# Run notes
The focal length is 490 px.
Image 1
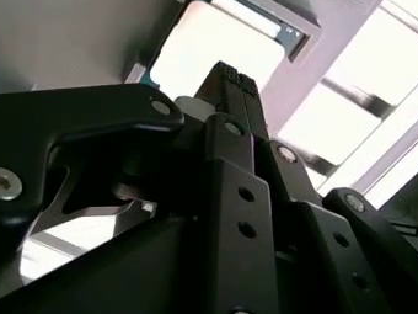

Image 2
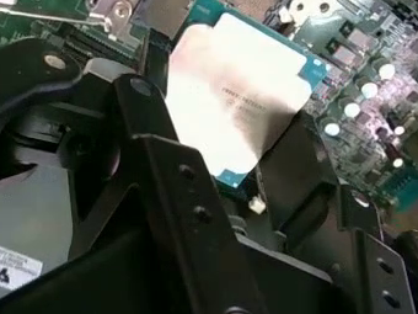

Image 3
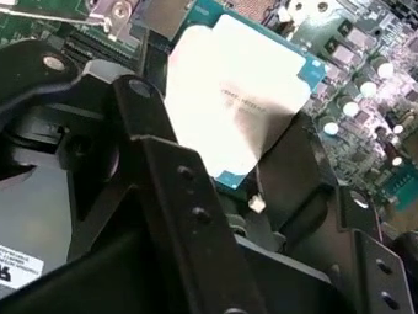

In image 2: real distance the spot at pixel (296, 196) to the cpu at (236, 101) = 1.3 inches
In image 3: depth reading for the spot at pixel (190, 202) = 3.2 inches
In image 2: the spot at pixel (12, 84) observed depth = 3.6 inches
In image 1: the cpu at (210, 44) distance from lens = 7.3 inches
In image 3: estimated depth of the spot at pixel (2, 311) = 2.4 inches
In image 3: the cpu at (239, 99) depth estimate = 5.8 inches
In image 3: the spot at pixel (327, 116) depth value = 10.6 inches
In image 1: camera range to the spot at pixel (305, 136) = 9.3 inches
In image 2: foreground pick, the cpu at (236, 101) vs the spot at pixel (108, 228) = the spot at pixel (108, 228)
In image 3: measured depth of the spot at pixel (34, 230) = 7.7 inches
